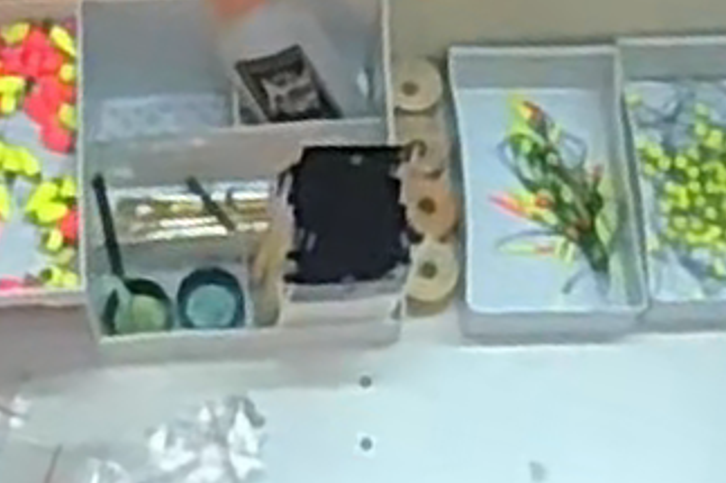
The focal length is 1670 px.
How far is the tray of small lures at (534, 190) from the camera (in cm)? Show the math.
Endpoints: (539, 45), (556, 339)
Real size ≈ 14.3 cm
Size in pixels = √((556 − 539)² + (339 − 45)²) = 294 px
Distance = focal length × real size / size in pixels = 1670 × 14.3 / 294 = 81.2 cm
